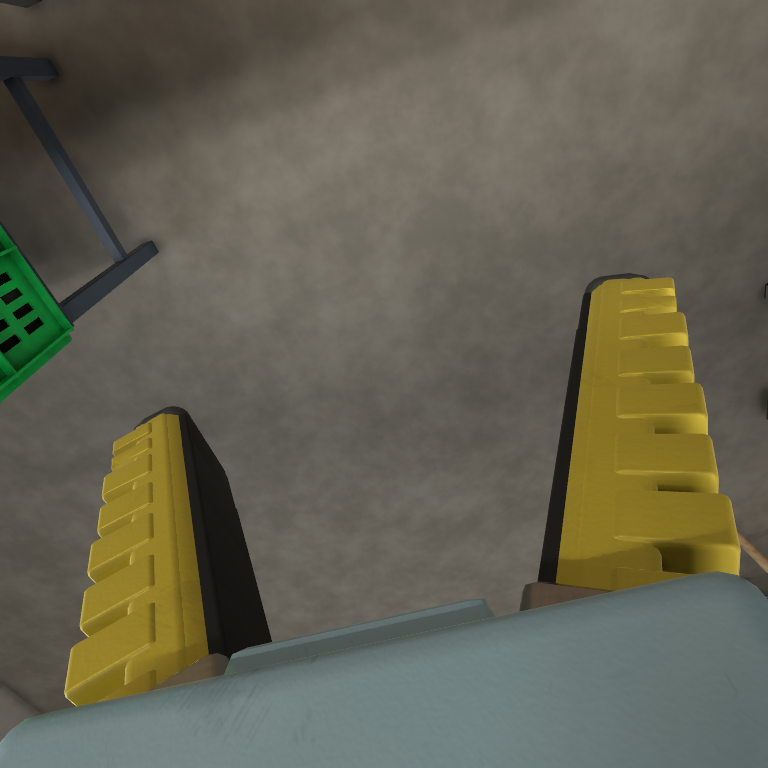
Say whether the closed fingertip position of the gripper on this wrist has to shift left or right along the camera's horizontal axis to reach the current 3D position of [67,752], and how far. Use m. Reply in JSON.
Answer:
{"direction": "left", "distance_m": 0.032}

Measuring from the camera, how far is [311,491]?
1.53m

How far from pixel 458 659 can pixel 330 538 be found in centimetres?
167.1

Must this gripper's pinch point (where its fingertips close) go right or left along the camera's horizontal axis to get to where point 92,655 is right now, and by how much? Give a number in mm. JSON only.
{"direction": "left", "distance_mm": 43}

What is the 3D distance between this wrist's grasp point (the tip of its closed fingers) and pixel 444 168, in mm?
1049

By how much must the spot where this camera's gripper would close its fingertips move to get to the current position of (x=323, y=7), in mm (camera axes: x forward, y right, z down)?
(790, -111, -689)

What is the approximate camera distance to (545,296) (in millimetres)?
1228

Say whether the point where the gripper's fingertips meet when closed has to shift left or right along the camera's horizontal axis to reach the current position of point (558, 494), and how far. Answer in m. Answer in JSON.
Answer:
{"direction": "right", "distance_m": 0.025}

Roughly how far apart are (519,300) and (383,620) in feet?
4.07

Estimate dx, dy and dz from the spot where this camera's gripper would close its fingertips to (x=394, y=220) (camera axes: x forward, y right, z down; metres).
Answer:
(0.989, 0.022, -0.363)

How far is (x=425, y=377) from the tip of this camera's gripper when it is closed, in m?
1.20

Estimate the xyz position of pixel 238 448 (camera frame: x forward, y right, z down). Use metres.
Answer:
(1.445, -0.412, 0.183)

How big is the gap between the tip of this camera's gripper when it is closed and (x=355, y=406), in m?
1.24

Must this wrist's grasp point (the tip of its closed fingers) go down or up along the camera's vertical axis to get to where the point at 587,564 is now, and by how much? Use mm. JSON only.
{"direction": "down", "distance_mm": 20}

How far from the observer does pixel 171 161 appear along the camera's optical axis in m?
1.06

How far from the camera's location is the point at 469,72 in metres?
0.99

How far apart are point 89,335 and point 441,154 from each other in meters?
0.94

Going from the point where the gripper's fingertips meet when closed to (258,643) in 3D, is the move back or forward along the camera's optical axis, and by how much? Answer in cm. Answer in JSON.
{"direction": "back", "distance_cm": 5.2}

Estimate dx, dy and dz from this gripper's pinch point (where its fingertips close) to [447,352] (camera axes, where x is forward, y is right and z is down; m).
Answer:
(1.161, 0.161, -0.082)

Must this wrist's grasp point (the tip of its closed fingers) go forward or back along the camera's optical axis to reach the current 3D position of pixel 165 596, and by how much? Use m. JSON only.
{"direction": "back", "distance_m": 0.061}
